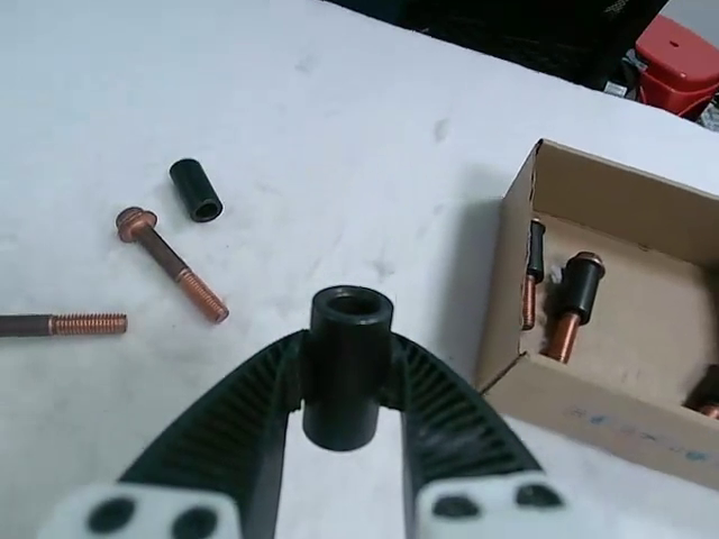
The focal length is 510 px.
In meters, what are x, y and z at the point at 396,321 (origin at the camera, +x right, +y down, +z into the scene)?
(0.021, 0.030, 0.256)

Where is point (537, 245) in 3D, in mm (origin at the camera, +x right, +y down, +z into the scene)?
(101, -9, 281)

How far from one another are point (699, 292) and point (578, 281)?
9.1 centimetres

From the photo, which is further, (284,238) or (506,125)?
(506,125)

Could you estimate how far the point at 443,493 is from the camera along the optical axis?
0.078 meters

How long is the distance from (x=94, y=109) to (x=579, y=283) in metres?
0.303

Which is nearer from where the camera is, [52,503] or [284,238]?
[52,503]

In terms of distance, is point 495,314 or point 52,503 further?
point 495,314

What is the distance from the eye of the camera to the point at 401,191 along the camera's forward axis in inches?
12.29

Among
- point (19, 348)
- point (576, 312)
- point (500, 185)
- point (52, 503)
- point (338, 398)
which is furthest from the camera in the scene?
point (500, 185)

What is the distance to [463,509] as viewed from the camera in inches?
2.96

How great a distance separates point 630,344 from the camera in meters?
0.270

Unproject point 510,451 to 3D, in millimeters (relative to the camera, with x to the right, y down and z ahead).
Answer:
(27, 33, 88)

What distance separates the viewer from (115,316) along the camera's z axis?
224 millimetres

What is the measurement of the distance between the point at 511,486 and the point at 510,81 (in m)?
0.384

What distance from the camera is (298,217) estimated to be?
28.8 centimetres

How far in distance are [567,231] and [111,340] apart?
0.256 meters

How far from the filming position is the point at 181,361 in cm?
22.8

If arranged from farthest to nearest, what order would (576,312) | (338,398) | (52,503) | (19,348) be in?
(576,312) > (19,348) > (52,503) > (338,398)

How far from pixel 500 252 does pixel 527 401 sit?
0.291 feet

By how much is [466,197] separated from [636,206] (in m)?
0.093

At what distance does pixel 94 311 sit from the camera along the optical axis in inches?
9.33

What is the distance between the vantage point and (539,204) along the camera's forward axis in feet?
1.021
